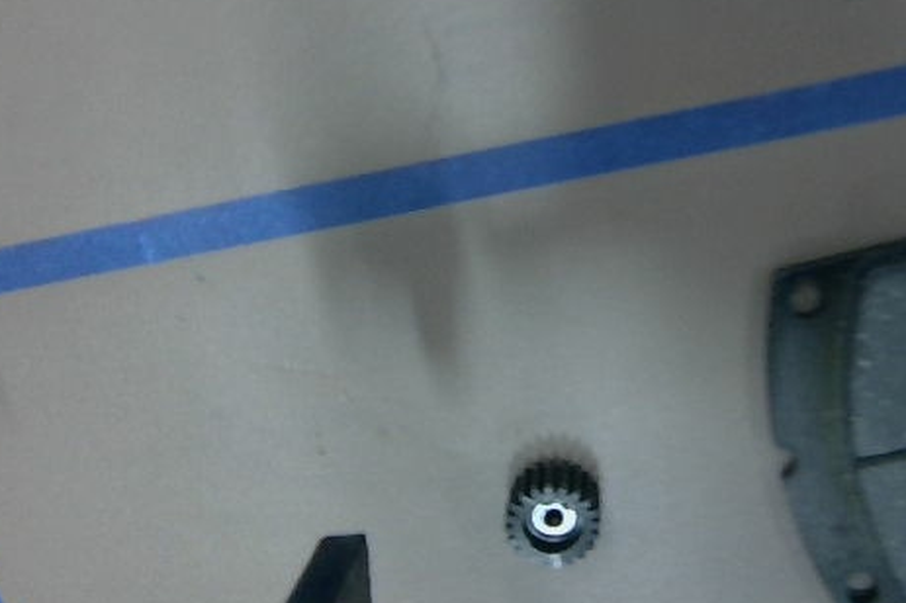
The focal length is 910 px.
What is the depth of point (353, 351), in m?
0.201
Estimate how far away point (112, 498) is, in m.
0.213
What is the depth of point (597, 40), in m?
0.181
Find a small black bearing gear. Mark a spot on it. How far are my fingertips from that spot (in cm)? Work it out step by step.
Where the fingertips would meet: pixel (641, 550), depth ≈ 16.0 cm
Small black bearing gear: pixel (554, 496), depth ≈ 20.4 cm
Forward = object depth − fingertip depth = 20.4 − 16.0 = 4.4 cm
Right of the fingertips ≈ -1.6 cm
Down from the fingertips ≈ 0.3 cm
Straight-line distance = √(forward² + right² + down²) = √(4.4² + (-1.6)² + 0.3²) = 4.7 cm
